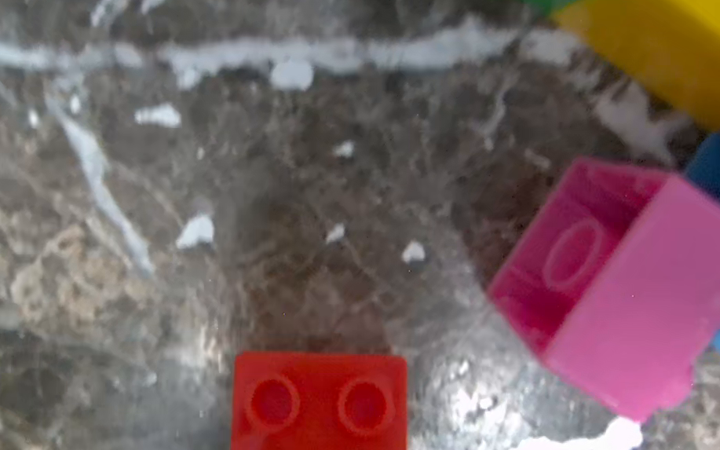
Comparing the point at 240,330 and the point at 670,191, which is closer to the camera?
the point at 670,191

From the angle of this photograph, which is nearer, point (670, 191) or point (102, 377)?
point (670, 191)

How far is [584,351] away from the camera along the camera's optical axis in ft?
0.274

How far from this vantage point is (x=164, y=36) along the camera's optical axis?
100 millimetres

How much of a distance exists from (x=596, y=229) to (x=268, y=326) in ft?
0.214

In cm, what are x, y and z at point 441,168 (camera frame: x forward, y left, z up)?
(10.8, -1.6, 1.0)

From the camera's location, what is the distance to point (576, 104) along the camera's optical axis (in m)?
0.107

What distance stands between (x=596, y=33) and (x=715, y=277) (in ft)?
0.141

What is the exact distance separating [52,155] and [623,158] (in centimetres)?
11.4

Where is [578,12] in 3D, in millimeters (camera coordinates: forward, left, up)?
(95, -37, 34)

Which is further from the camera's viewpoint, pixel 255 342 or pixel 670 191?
pixel 255 342

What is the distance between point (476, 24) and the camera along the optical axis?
0.103 meters

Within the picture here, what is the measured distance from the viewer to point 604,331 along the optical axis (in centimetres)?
8.3

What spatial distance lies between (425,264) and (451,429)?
0.117 feet

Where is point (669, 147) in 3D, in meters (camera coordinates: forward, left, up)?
(0.109, -0.059, 0.014)

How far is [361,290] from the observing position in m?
0.112

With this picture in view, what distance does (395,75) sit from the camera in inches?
4.09

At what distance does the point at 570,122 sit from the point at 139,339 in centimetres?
9.8

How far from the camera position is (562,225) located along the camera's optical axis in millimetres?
102

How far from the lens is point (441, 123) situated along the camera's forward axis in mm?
106

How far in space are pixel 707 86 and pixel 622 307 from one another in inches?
1.49
